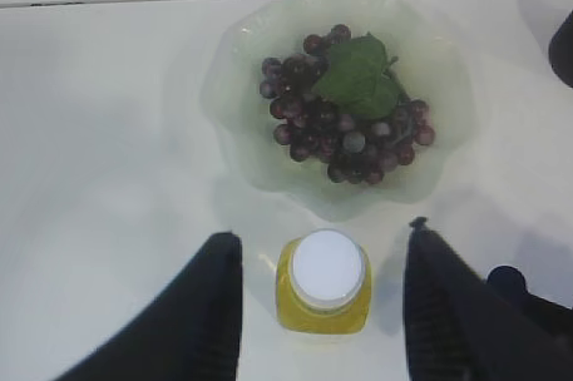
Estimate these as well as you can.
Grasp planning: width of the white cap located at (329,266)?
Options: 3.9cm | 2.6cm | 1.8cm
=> 3.9cm
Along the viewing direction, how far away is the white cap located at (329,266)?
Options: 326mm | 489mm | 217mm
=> 326mm
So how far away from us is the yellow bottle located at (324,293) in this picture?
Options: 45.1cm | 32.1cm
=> 32.1cm
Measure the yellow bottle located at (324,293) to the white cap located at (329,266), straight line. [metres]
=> 0.014m
